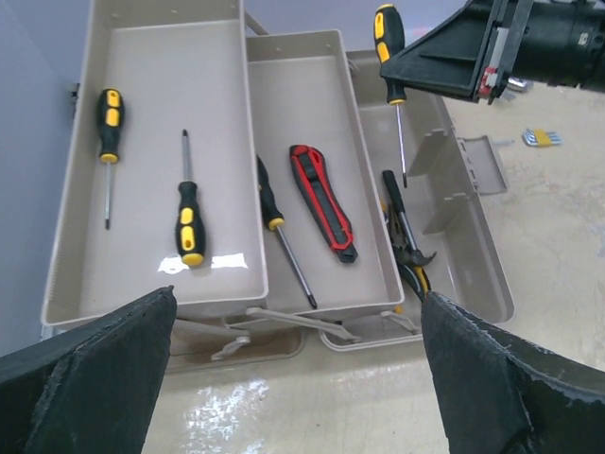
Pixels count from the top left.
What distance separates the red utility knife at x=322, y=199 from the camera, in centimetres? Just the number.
45
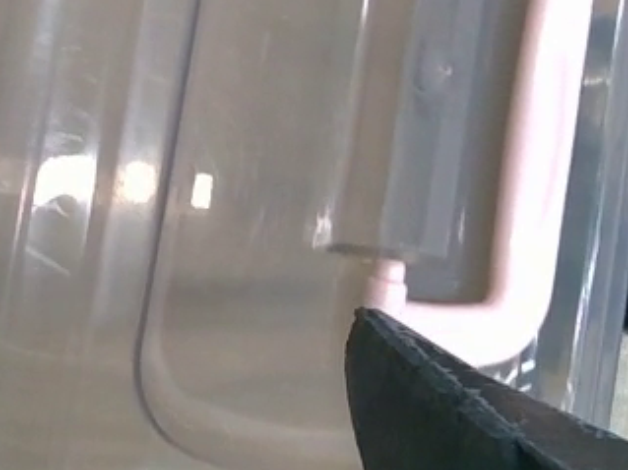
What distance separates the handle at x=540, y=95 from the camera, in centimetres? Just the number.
21
